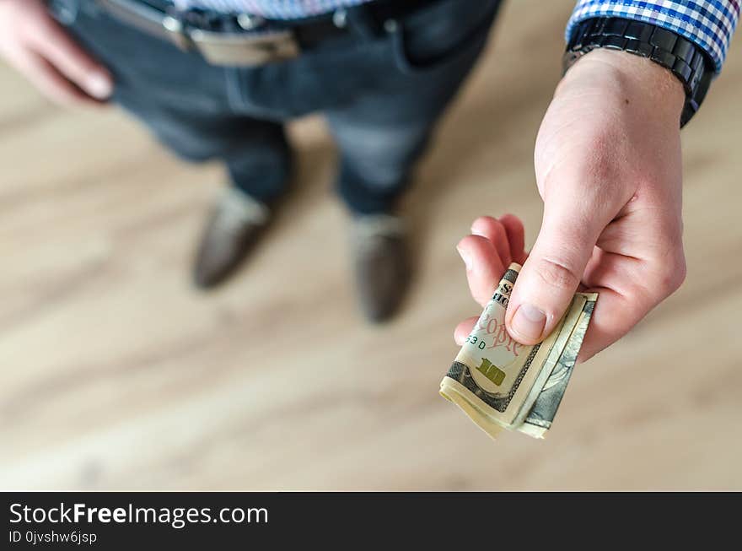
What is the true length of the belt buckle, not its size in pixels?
7.7 centimeters
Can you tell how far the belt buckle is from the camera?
65.0 centimeters
